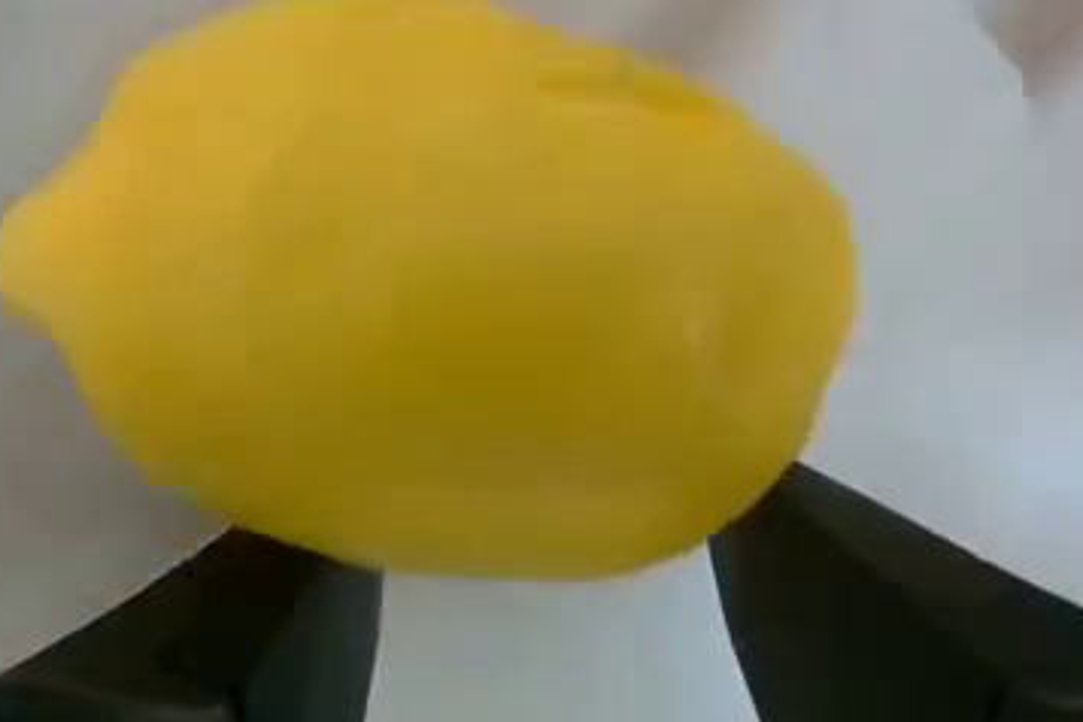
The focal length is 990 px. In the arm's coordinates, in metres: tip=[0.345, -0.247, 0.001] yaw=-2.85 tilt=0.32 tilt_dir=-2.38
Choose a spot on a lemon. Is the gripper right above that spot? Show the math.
Lemon: at (441, 335)
Going straight down, the gripper lands at: (540, 485)
Offset right in the picture ≈ -0.018 m
Offset up in the picture ≈ 0.023 m
Picture right, in the arm's axes = (cos(yaw), sin(yaw)) = (cos(-2.85), sin(-2.85)) = (-0.958, -0.287)
Picture up, in the arm's axes = (-sin(yaw), cos(yaw)) = (0.287, -0.958)
Move = offset right * picture right + offset up * picture up = -0.018 * (-0.958, -0.287) + 0.023 * (0.287, -0.958) = (0.024, -0.017) m
New position = tip + move = (0.345, -0.247) + (0.024, -0.017) = (0.369, -0.264) m
Distance to move = sqrt(0.024^2 + (-0.017)^2) = 0.029 m
Lined up (within 0.02 m)? 0.029 >= 0.02, so no
